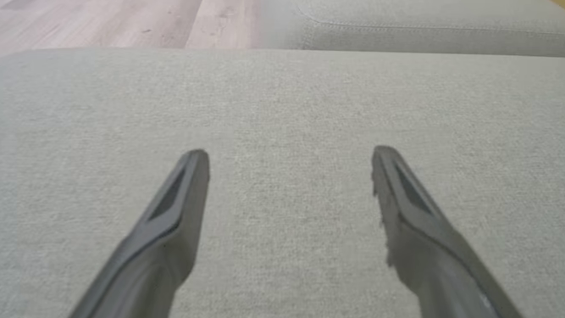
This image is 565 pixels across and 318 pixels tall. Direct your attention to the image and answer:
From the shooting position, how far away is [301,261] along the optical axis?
0.22 meters

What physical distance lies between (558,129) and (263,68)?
0.26m

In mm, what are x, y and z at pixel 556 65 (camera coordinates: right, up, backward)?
(307, 104, -446)

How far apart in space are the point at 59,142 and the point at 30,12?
1503mm

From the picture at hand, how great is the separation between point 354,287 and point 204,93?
0.690ft

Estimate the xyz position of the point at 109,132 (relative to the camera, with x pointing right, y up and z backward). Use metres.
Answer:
(-0.127, 0.020, -0.303)

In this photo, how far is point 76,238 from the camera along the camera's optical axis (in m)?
0.23

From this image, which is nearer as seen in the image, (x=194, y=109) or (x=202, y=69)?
(x=194, y=109)

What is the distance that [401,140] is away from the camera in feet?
0.99

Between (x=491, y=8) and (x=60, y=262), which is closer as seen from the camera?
(x=60, y=262)

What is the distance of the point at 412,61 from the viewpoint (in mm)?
435

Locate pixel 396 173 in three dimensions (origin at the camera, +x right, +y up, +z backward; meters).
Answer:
(0.026, -0.003, -0.093)

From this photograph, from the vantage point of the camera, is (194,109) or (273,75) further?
(273,75)

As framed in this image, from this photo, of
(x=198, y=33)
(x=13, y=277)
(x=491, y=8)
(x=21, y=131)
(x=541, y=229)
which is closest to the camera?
(x=13, y=277)

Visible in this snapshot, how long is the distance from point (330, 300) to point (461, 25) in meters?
0.59

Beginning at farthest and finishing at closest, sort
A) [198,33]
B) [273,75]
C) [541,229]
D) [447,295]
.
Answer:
[198,33], [273,75], [541,229], [447,295]

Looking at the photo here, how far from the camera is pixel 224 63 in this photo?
411mm

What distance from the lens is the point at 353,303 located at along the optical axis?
20.7 cm

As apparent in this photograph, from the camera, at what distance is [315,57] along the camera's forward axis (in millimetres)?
440

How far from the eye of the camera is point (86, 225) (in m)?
0.23

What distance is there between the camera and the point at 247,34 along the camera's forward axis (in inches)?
56.13

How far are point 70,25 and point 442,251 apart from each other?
159.8cm
